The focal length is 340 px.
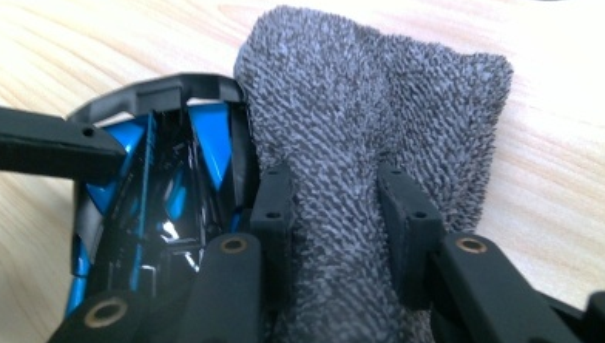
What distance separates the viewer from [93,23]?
0.611ft

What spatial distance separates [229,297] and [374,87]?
0.071 metres

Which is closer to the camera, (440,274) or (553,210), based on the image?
(440,274)

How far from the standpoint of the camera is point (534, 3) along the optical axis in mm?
158

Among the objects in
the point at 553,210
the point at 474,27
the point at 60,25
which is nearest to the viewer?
the point at 553,210

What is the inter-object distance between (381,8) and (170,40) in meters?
0.110

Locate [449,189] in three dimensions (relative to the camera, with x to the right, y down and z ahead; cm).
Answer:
(4.1, 0.5, 9.3)

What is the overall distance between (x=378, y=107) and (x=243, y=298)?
0.067 meters

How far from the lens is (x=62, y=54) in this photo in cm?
17.8

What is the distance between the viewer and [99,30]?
0.184 metres

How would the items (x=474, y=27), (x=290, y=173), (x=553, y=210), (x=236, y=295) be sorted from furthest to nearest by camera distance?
(x=474, y=27) → (x=553, y=210) → (x=290, y=173) → (x=236, y=295)

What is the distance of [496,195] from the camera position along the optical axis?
123mm

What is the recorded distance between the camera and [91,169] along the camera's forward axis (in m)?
0.101

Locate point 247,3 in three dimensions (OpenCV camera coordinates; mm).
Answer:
(-29, -90, 179)

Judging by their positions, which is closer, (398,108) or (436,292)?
(436,292)

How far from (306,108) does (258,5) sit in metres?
0.113

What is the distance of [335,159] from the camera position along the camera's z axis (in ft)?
0.289

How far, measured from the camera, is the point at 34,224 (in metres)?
0.139

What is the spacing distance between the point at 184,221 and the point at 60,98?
119 mm

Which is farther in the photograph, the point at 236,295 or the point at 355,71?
the point at 355,71

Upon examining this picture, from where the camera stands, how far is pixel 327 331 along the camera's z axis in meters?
0.070

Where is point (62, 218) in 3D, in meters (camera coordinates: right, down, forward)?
(-0.100, 0.020, 0.139)

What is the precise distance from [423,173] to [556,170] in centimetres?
6.8
